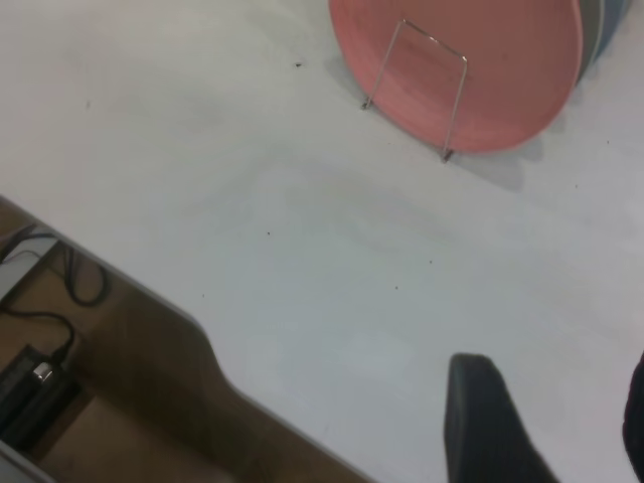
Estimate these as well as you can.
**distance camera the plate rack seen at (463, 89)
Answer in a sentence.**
The plate rack seen at (463, 89) lies at roughly 0.486 m from the camera.

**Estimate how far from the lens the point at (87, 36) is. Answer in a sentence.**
The point at (87, 36) appears at a camera distance of 0.546 m.

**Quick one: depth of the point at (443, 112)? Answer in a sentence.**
The image puts the point at (443, 112) at a depth of 0.507 m.

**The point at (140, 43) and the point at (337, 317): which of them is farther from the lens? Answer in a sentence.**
Checking the point at (140, 43) against the point at (337, 317), the farther from the camera turns out to be the point at (140, 43).

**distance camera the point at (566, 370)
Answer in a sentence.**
The camera sees the point at (566, 370) at a depth of 0.437 m.

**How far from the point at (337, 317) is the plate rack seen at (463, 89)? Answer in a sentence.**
The estimated distance from the point at (337, 317) to the plate rack seen at (463, 89) is 0.207 m.

